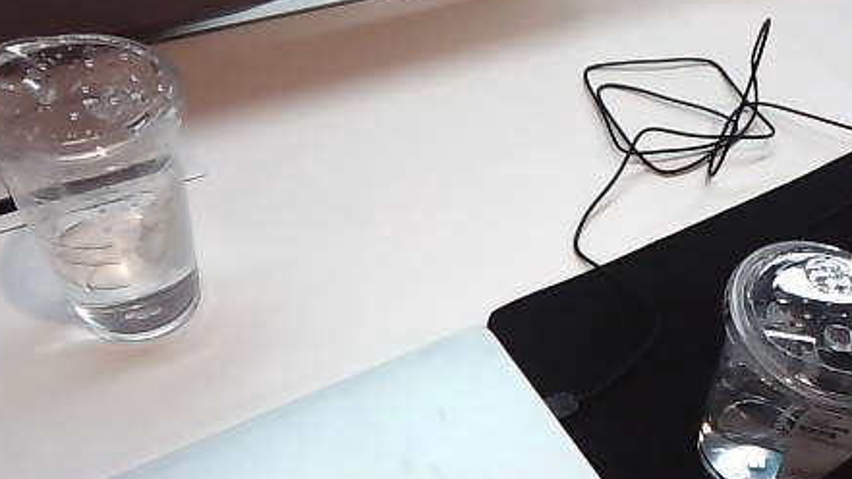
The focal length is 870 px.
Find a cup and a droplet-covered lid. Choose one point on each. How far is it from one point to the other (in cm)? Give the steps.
Cup: pixel (76, 114), depth ≈ 39.6 cm
Droplet-covered lid: pixel (835, 331), depth ≈ 39.3 cm
Offset across the image ≈ 35.4 cm
Depth offset = 39.6 - 39.3 = 0.3 cm
Straight-line distance = √(offset across the image² + depth offset²) = √(35.4² + 0.3²) = 35.4 cm
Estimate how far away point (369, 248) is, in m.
0.559
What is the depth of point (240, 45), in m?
0.682
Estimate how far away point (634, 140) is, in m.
0.660
